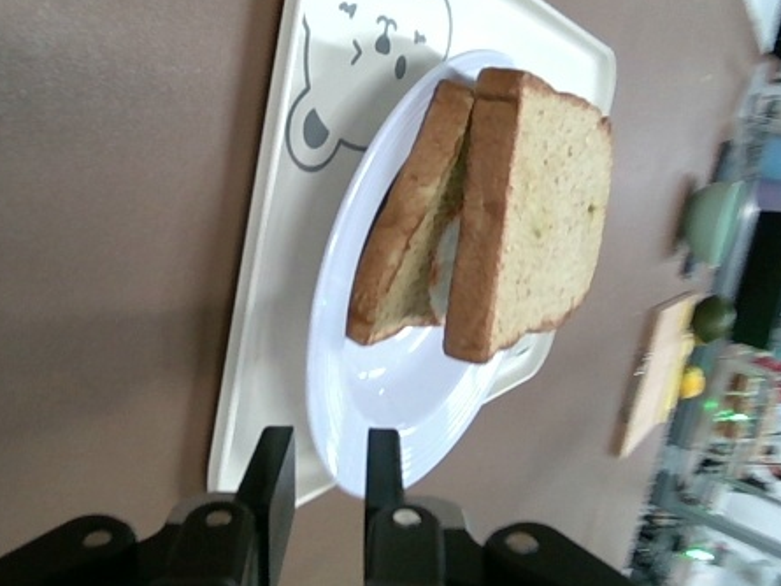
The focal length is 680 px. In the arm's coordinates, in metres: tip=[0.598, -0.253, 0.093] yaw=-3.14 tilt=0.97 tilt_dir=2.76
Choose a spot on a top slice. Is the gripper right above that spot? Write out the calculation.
Top slice: pixel (536, 220)
Where the gripper would land: (95, 363)
Error right in the picture ≈ 0.163 m
Error up in the picture ≈ 0.012 m
Picture right, in the arm's axes = (cos(yaw), sin(yaw)) = (cos(-3.14), sin(-3.14)) = (-1.000, -0.002)
Picture up, in the arm's axes = (-sin(yaw), cos(yaw)) = (0.002, -1.000)
Move = error right × picture right + error up × picture up = 0.163 × (-1.000, -0.002) + 0.012 × (0.002, -1.000) = (-0.163, -0.012) m
Goal = tip + move = (0.598, -0.253) + (-0.163, -0.012) = (0.435, -0.265) m
Length of the move = √((-0.163)² + (-0.012)²) = 0.163 m
Lined up (within 0.02 m)? 0.163 ≥ 0.02, so no
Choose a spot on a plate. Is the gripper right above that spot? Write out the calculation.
Plate: pixel (386, 404)
Where the gripper would land: (95, 363)
Error right in the picture ≈ 0.136 m
Error up in the picture ≈ -0.092 m
Picture right, in the arm's axes = (cos(yaw), sin(yaw)) = (cos(-3.14), sin(-3.14)) = (-1.000, -0.002)
Picture up, in the arm's axes = (-sin(yaw), cos(yaw)) = (0.002, -1.000)
Move = error right × picture right + error up × picture up = 0.136 × (-1.000, -0.002) + (-0.092) × (0.002, -1.000) = (-0.136, 0.092) m
Goal = tip + move = (0.598, -0.253) + (-0.136, 0.092) = (0.462, -0.161) m
Length of the move = √((-0.136)² + 0.092²) = 0.164 m
Lined up (within 0.02 m)? 0.164 ≥ 0.02, so no
